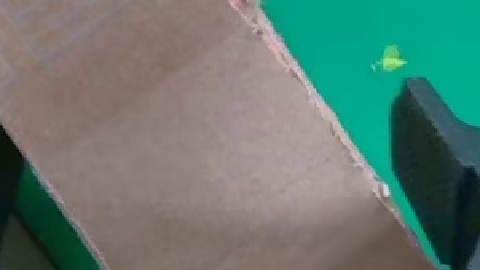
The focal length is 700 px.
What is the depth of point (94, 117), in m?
0.12
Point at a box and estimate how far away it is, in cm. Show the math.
Pixel: (125, 39)
Opposite edges: (42, 180), (268, 22)
Size in the image = sqrt((268 - 42)**2 + (180 - 22)**2) = 276 px
Real size ~ 4.9 cm
Depth = focal length * real size / size in the image = 700 * 4.9 / 276 = 12.4 cm
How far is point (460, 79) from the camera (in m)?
0.39
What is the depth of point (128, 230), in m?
0.12
